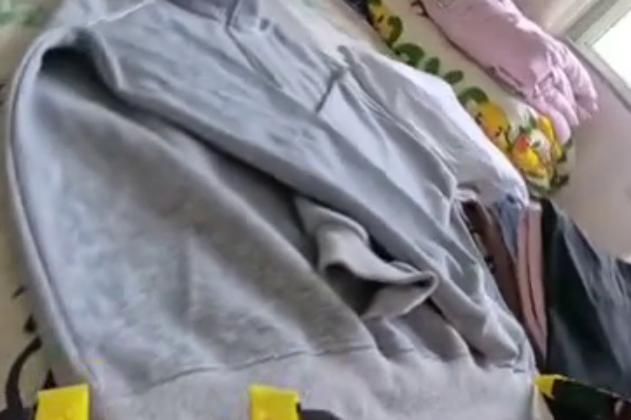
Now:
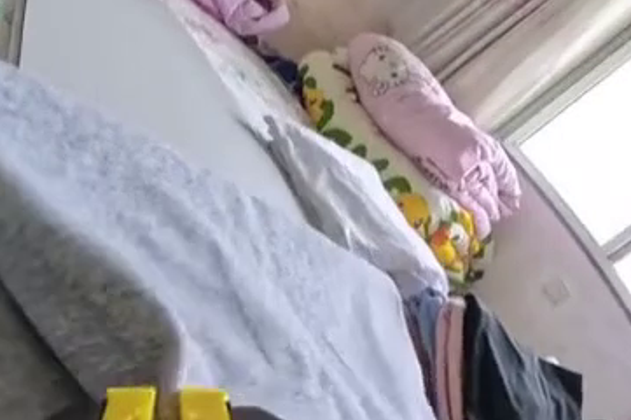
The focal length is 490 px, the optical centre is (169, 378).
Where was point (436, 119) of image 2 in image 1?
[504, 28]
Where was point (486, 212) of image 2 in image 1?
[565, 117]
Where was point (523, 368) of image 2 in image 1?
[600, 266]
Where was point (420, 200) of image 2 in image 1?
[497, 109]
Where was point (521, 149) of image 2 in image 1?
[594, 49]
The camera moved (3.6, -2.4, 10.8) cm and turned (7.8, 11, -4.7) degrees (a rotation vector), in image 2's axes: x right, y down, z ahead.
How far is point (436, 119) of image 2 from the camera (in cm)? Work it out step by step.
Match in image 1: (504, 28)
Lens distortion: too large to triangulate
Depth by eye ≈ 145.0 cm
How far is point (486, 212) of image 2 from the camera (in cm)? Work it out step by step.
Match in image 1: (565, 117)
Lens distortion: too large to triangulate
Depth by eye ≈ 157.9 cm
